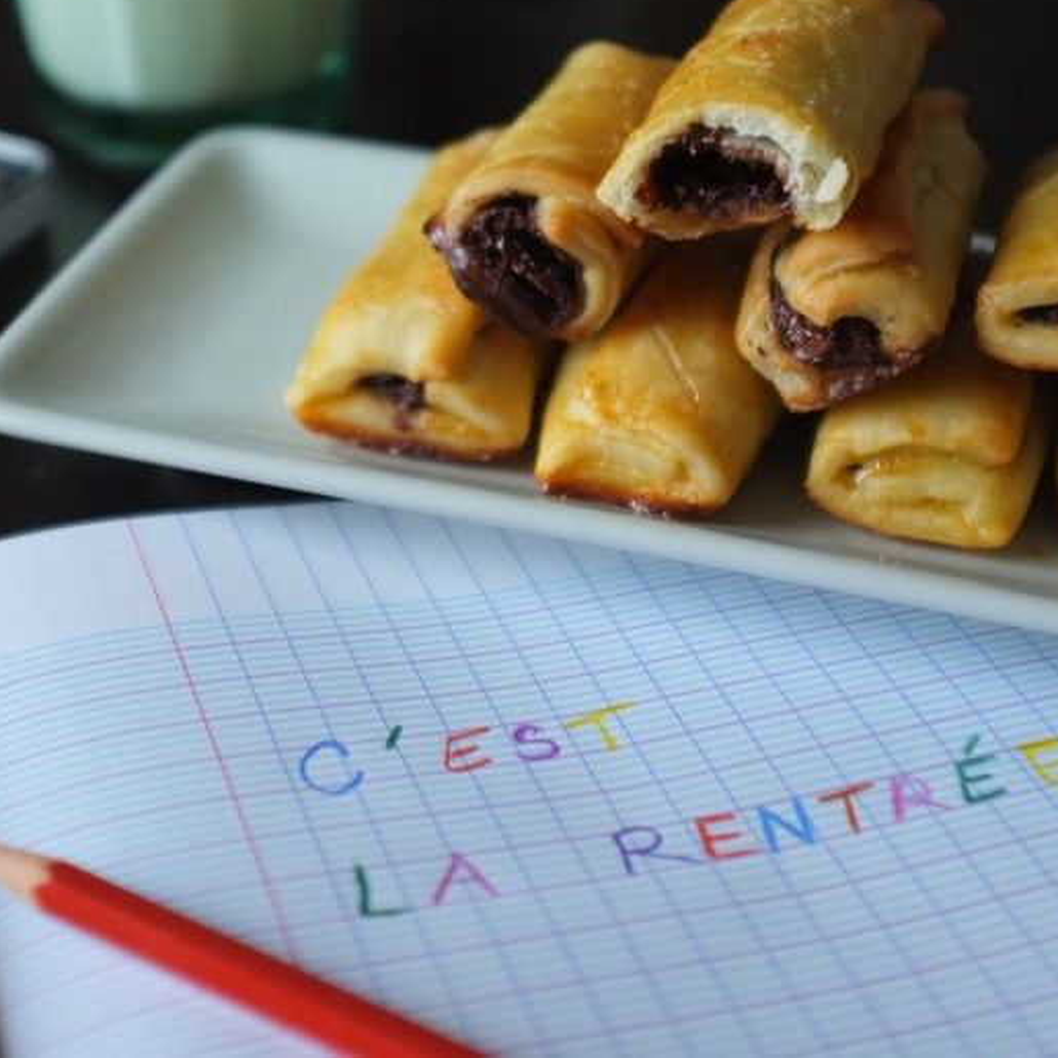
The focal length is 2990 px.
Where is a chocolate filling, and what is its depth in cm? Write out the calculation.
Location: (720, 177)
Edges: (650, 165), (787, 196)
Span in the image = √((787 - 650)² + (196 - 165)²) = 140 px
Actual span ≈ 2.3 cm
Distance = focal length × actual span / span in the image = 2990 × 2.3 / 140 = 49.1 cm
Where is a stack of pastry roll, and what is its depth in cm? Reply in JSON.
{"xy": [837, 305], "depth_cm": 47.4}
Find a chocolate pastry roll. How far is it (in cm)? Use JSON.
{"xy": [775, 107], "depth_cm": 47.0}
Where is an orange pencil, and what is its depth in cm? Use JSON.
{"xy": [202, 956], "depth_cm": 41.4}
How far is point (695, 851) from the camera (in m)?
0.44
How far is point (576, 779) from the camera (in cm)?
45.2
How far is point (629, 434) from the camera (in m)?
0.49
